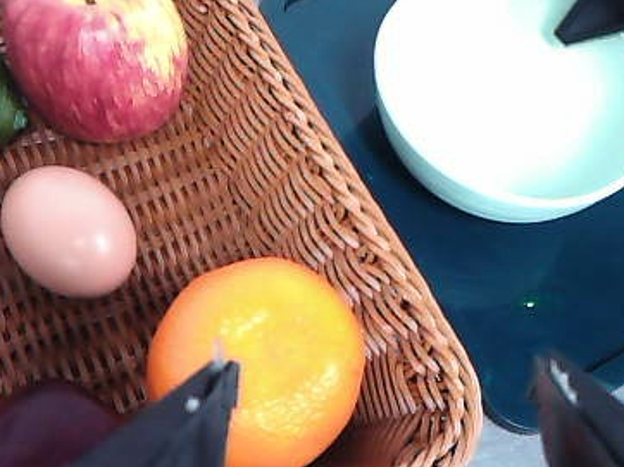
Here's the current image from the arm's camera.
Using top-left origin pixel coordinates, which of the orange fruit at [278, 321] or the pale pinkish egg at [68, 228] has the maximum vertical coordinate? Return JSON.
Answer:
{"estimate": "the orange fruit"}
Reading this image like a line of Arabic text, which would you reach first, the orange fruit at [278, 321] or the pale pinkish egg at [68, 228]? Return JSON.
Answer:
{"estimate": "the orange fruit"}
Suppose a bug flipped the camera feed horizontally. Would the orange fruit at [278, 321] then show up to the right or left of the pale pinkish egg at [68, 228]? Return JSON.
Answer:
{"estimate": "left"}
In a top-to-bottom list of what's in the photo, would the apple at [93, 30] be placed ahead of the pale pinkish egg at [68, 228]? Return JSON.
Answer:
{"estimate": "yes"}
